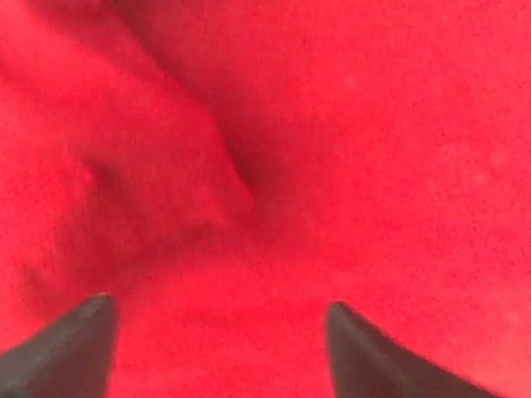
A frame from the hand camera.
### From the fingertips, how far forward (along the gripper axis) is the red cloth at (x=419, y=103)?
Roughly 4.6 centimeters

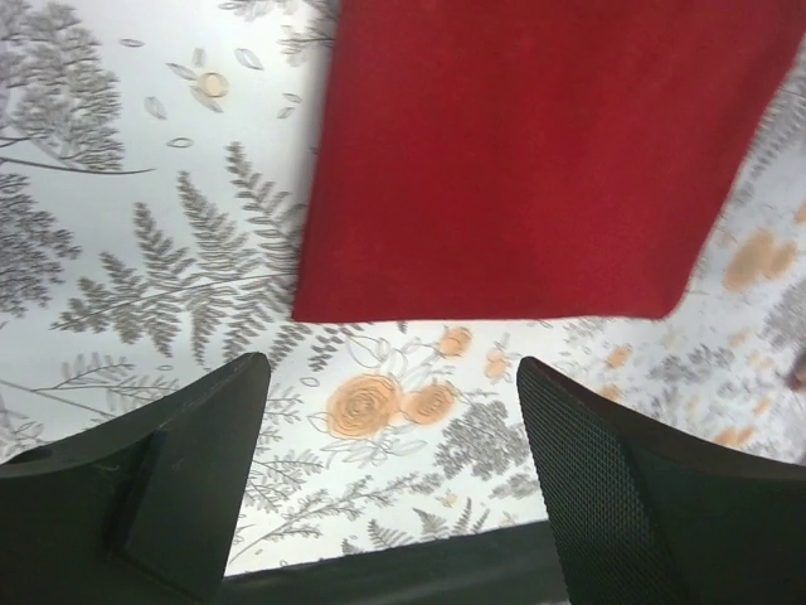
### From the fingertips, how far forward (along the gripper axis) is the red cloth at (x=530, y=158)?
Roughly 10.1 centimeters

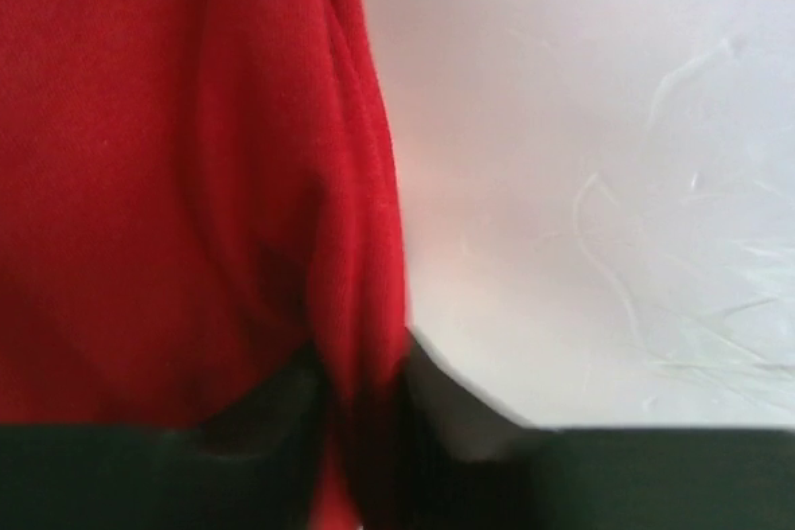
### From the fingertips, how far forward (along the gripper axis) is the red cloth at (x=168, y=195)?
Roughly 1.5 centimeters

